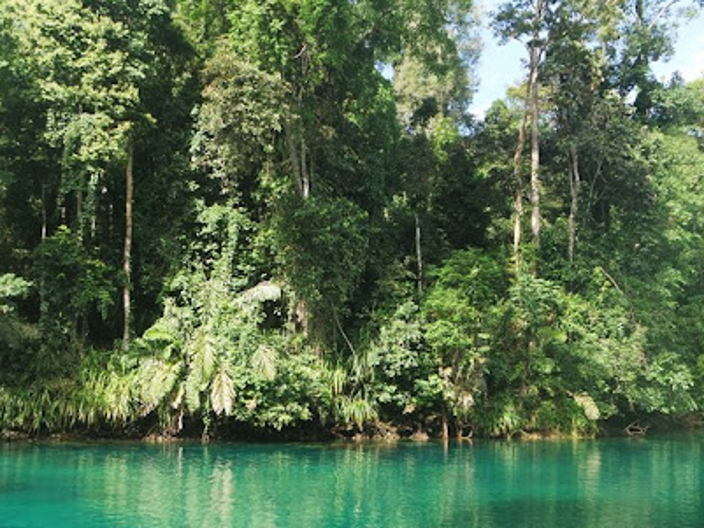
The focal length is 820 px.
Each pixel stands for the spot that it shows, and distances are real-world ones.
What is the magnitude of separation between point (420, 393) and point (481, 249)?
5.94 m

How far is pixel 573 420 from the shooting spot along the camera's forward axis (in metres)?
26.8

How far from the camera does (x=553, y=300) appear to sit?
2702 cm

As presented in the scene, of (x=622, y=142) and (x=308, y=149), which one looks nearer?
(x=308, y=149)

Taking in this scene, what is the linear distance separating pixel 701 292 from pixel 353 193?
16681 millimetres

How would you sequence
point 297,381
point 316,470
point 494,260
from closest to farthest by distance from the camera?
point 316,470, point 297,381, point 494,260

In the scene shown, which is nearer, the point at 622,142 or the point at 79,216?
the point at 79,216

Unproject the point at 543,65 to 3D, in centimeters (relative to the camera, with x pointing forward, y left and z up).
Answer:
(3076, -695, 725)

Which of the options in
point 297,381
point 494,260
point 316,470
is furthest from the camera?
point 494,260

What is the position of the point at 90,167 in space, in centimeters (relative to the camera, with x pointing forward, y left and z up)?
(2255, 737, 272)

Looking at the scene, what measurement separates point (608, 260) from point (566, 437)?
6.99 meters

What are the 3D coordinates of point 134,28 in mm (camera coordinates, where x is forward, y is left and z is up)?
(24064, 6501, 7024)

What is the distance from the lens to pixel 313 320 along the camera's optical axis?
24.4 metres

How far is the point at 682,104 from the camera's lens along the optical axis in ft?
109

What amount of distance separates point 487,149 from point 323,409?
13.1 meters

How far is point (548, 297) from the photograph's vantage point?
1041 inches

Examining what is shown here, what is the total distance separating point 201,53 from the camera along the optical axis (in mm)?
27075

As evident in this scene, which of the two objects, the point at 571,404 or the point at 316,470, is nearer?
the point at 316,470

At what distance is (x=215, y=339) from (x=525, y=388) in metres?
10.1

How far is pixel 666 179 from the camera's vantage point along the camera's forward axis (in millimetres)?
31247

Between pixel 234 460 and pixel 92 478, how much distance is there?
13.4 feet

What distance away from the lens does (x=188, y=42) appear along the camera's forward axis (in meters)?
26.5

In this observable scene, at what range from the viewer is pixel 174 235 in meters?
25.0
